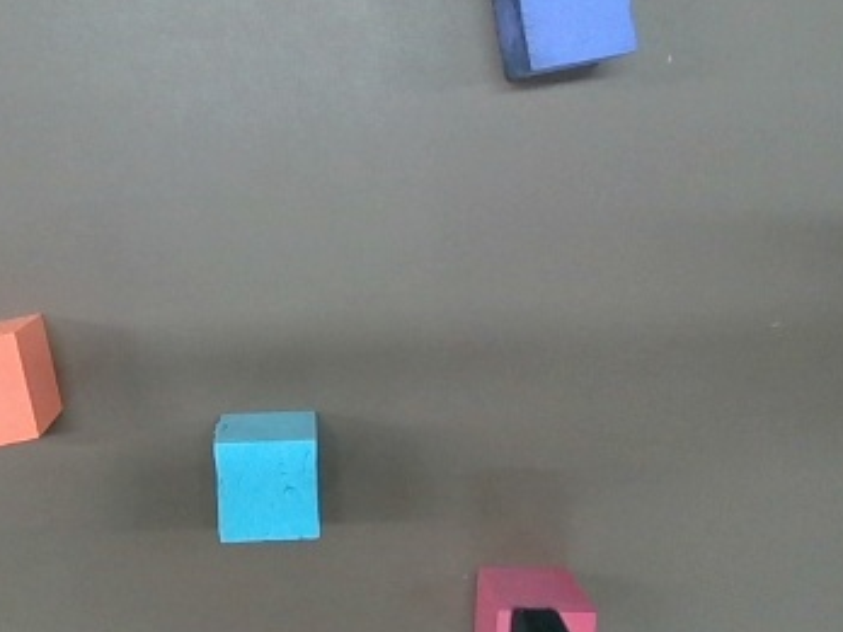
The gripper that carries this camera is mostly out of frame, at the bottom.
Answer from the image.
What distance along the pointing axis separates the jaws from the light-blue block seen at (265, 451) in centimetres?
35.6
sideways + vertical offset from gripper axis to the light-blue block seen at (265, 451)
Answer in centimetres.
0.7 to the left / 6.8 down
